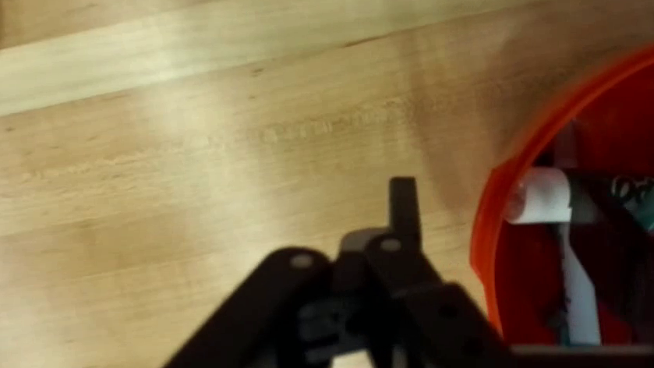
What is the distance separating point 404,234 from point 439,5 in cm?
12.7

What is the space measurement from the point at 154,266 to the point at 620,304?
0.691 feet

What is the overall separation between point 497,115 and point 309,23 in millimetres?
87

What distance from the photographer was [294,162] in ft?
0.831

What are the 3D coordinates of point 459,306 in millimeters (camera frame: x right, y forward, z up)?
(22, 95, -21)

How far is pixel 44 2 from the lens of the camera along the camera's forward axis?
24.9cm

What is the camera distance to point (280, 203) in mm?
260

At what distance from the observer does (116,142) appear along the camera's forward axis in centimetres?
26.3

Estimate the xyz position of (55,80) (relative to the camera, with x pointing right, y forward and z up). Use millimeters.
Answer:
(-115, 259, 45)

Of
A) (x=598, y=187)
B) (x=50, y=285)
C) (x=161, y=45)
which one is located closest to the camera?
(x=598, y=187)

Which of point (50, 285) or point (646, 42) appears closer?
point (646, 42)

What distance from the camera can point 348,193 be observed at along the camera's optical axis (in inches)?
9.99

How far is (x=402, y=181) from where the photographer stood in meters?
0.159

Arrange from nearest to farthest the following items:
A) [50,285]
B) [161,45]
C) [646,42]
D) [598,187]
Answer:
1. [598,187]
2. [646,42]
3. [161,45]
4. [50,285]

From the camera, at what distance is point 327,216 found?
0.259 m

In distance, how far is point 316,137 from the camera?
248 millimetres

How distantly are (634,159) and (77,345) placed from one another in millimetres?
272

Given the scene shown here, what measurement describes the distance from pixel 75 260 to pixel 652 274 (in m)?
0.253

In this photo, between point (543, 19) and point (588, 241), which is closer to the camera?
point (588, 241)

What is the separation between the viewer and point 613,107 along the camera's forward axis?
0.214 m

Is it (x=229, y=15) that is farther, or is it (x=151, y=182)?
(x=151, y=182)

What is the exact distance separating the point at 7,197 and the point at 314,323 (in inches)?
8.63

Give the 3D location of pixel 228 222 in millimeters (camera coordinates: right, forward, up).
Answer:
(-44, 267, -17)
